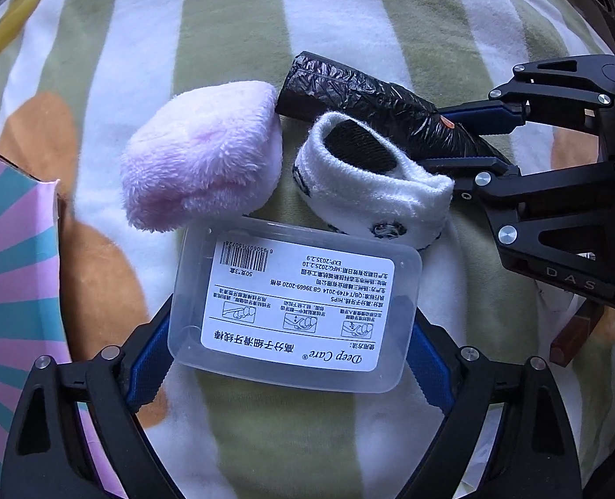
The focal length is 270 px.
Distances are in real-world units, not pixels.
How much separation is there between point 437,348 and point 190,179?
0.093 m

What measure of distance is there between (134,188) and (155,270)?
0.183 ft

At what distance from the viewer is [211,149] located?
0.068m

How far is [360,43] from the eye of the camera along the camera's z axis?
0.123m

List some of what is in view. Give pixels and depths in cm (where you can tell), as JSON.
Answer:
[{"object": "pink fluffy cloth", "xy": [203, 158], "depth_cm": 6.8}, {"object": "clear plastic case", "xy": [296, 308]}, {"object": "white sock", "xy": [375, 185], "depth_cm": 8.8}, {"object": "bed blanket", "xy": [230, 35], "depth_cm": 11.9}]

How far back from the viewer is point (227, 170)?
69mm

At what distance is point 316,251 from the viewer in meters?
0.088

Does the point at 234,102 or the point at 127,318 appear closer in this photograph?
the point at 234,102

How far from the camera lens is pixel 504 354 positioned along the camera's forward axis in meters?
0.129

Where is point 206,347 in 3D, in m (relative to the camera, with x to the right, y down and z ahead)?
(-0.033, 0.034, 0.082)

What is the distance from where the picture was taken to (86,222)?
11.0 cm

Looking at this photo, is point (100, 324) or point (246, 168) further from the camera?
point (100, 324)

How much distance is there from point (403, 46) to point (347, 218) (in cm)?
12.3

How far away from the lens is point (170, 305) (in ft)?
0.310

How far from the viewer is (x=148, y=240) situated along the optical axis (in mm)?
114

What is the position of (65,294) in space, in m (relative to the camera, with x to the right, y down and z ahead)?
(-0.131, 0.029, 0.102)

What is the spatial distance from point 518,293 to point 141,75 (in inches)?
10.65
